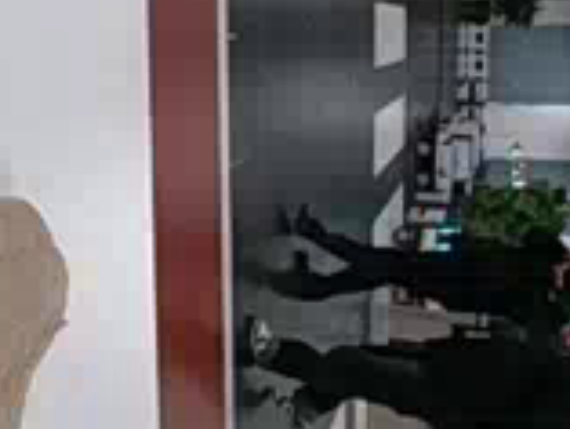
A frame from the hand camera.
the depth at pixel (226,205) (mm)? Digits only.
3314
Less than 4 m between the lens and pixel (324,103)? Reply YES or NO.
NO
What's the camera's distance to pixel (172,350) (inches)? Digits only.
114.9
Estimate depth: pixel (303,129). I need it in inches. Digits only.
173.3
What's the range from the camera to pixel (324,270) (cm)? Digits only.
515.0
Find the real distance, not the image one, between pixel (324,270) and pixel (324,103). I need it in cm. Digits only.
108.1
